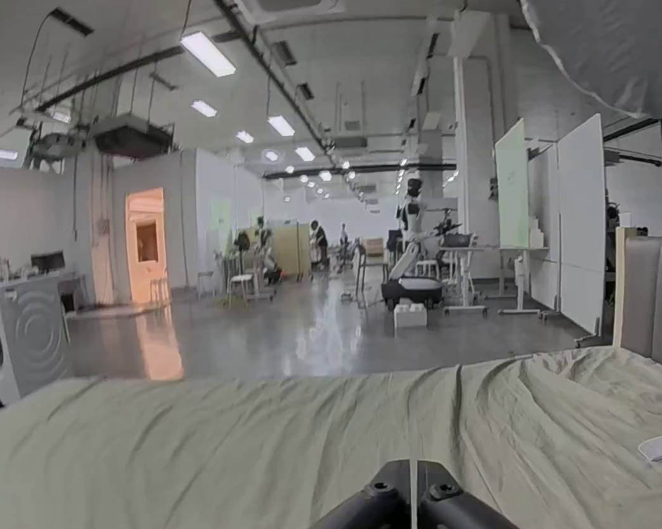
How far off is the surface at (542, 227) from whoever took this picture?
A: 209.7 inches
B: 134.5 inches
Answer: B: 134.5 inches
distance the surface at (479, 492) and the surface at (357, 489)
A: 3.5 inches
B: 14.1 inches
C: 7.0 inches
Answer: C: 7.0 inches
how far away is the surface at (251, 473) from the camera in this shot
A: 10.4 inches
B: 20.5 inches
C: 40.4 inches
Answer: B: 20.5 inches
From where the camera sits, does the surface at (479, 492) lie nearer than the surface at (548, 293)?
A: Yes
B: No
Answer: A: Yes
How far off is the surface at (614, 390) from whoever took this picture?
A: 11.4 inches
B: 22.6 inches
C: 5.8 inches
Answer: B: 22.6 inches
